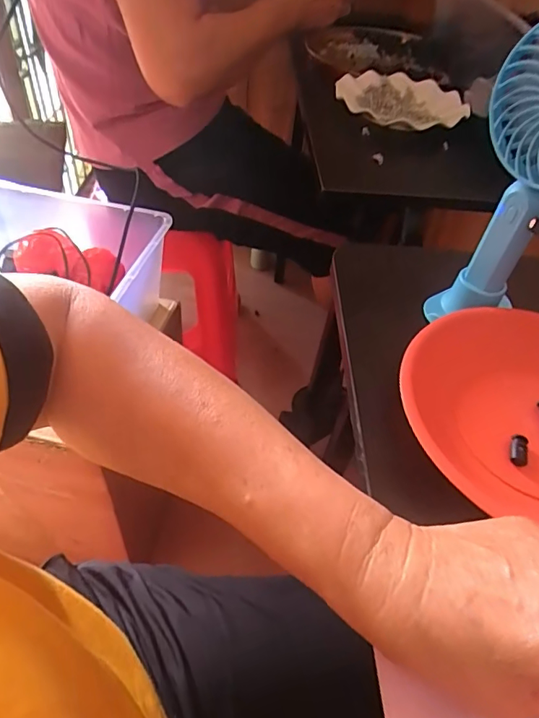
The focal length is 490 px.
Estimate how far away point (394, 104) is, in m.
0.697
